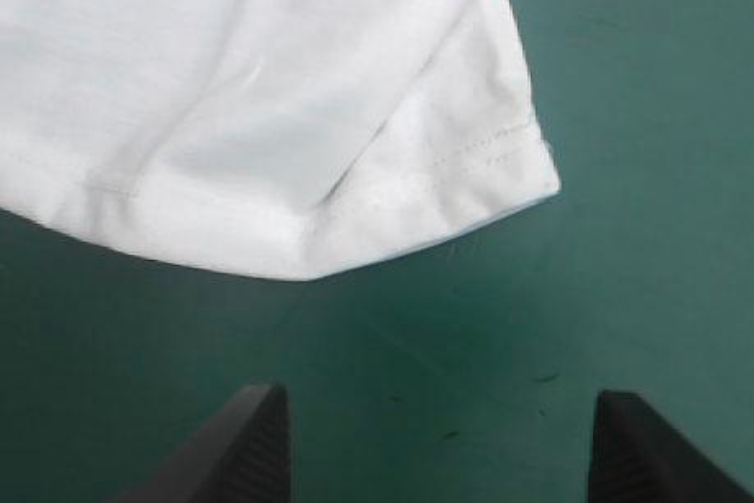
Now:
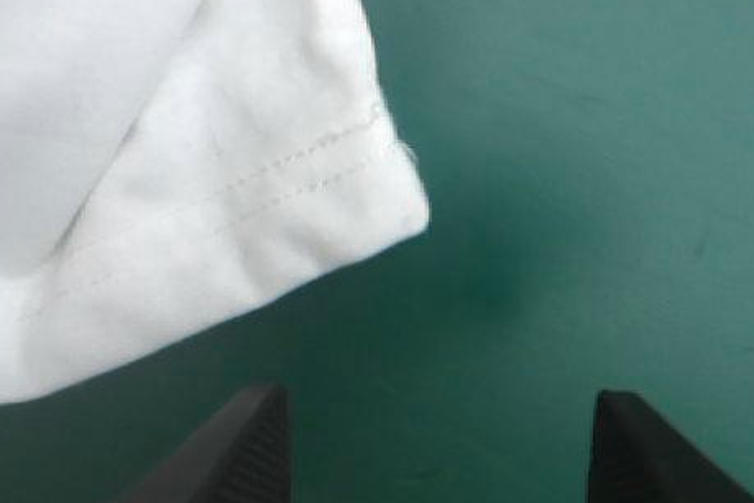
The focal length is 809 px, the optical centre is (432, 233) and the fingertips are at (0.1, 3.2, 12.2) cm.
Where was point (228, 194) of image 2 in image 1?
[435, 168]
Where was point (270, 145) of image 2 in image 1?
[464, 138]
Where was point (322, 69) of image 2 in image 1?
[500, 93]
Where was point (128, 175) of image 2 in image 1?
[378, 152]
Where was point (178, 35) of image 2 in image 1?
[417, 72]
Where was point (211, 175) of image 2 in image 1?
[425, 156]
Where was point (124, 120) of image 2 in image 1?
[380, 119]
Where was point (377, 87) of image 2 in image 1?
[531, 105]
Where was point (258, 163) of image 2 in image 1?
[456, 148]
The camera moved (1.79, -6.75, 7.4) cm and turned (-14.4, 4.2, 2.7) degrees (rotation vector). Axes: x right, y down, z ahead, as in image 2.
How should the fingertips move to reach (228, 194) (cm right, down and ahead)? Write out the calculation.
Match in image 1: (435, 168)
Lens distortion: small
Without the rotation = (435, 168) rotated by (14.4, -4.2, -2.7) degrees = (366, -45)
Shift in y = -45 - 194 = -239 px
Pixels from centre = -45 - 233 = -278 px
Depth = (focal length × move down - pixels from centre × move ahead) / shift = (809 × (-6.75) - (-278) × 7.4) / (-239) = (-5460.75 - (-2057.2)) / (-239) = -3403.55 / (-239) = 14.2 cm
Right of the camera = (x - centre x) × depth / focal length = (228 - 432) × 14.2 / 809 = -3.6 cm
Down from the camera = (y - centre y) × depth / focal length = (194 - 233) × 14.2 / 809 = -0.7 cm
From the fingertips = (right, down, depth) - fingertips = (-3.6, -0.7, 14.2) - (0.1, 3.2, 12.2) = (-3.7, -3.9, 2.0) cm
Between the fingers? no
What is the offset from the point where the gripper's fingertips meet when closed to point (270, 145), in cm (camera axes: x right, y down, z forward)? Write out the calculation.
Match in image 1: (464, 138)
Lens distortion: small
Without the rotation = (464, 138) rotated by (14.4, -4.2, -2.7) degrees = (395, -79)
Shift in y = -79 - 145 = -224 px
Pixels from centre = -79 - 233 = -312 px
Depth = (focal length × move down - pixels from centre × move ahead) / shift = (809 × (-6.75) - (-312) × 7.4) / (-224) = (-5460.75 - (-2308.8)) / (-224) = -3151.95 / (-224) = 14.1 cm
Right of the camera = (x - centre x) × depth / focal length = (270 - 432) × 14.1 / 809 = -2.8 cm
Down from the camera = (y - centre y) × depth / focal length = (145 - 233) × 14.1 / 809 = -1.5 cm
From the fingertips = (right, down, depth) - fingertips = (-2.8, -1.5, 14.1) - (0.1, 3.2, 12.2) = (-2.9, -4.7, 1.9) cm
Between the fingers? no
